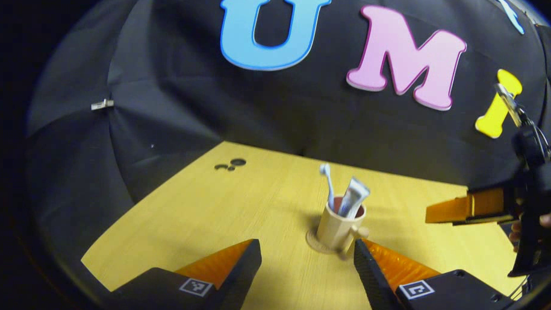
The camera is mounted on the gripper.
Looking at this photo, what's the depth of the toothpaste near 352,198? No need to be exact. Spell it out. twenty-seven centimetres
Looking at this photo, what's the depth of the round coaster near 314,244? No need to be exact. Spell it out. thirty-five centimetres
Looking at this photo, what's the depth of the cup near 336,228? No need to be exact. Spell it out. thirty centimetres
